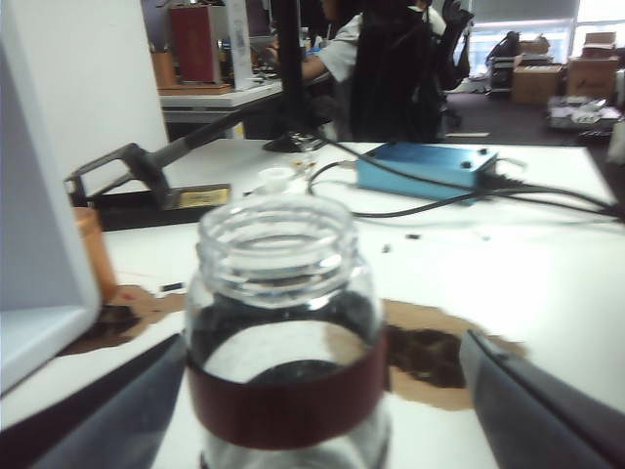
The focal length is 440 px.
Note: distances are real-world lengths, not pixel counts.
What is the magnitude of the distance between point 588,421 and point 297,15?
72.2cm

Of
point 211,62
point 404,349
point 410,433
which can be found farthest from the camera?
point 211,62

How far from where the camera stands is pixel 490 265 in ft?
1.19

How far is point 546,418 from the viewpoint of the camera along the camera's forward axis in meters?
0.08

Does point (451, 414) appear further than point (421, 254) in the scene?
No

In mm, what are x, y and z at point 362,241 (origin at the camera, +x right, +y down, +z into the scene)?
(39, 6, 411)

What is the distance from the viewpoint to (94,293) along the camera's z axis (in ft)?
1.02

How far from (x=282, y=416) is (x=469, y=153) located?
1.513 feet

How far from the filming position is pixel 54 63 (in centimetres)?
55.1

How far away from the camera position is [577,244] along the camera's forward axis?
38.2cm

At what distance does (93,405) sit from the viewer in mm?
73

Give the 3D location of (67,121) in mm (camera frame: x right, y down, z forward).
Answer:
(-328, -148, 577)

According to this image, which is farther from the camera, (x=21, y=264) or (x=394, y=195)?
(x=394, y=195)

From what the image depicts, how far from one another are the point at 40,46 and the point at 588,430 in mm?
652

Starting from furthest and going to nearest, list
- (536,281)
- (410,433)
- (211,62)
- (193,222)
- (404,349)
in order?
(211,62), (193,222), (536,281), (404,349), (410,433)

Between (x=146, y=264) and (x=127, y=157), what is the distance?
12.5cm

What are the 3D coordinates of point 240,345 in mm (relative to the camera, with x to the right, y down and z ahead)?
(-21, 28, 114)

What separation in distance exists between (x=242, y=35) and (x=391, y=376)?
1579mm

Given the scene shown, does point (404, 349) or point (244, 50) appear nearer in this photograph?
point (404, 349)

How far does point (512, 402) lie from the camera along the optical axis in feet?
0.28

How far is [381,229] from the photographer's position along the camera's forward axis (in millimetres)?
431

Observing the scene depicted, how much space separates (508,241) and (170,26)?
1.55 m

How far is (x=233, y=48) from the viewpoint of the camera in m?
1.57
